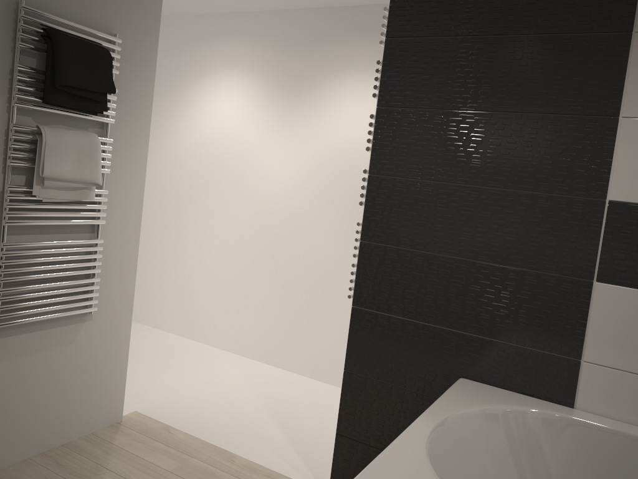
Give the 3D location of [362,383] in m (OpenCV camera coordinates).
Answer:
(0.18, 0.68, 2.32)

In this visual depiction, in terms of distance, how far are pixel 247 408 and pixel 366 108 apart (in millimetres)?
2000

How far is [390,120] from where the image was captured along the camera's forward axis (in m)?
2.25

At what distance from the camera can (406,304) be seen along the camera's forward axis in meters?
2.22

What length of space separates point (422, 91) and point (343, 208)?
5.20ft

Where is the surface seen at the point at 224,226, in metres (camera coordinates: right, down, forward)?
(-0.72, 0.04, 4.19)

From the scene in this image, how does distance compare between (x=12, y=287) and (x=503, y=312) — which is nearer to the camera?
(x=503, y=312)

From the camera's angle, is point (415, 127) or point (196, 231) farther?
point (196, 231)

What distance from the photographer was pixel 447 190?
2138 mm

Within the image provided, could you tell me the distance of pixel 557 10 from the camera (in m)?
1.94

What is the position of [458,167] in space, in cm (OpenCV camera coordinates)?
(53, -21, 212)

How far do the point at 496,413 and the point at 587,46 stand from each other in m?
1.28

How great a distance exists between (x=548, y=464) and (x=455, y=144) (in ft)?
3.82

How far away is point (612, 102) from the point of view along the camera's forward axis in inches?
73.3

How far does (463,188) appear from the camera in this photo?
2110mm

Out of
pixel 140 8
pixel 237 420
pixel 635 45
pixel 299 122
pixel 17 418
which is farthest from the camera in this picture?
pixel 299 122

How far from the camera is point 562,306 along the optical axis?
6.37 ft

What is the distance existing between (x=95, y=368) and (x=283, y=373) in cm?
149

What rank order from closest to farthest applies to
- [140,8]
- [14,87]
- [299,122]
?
[14,87]
[140,8]
[299,122]

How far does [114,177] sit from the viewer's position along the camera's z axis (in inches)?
103

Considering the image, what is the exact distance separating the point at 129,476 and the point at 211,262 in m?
2.03

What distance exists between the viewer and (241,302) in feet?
13.5
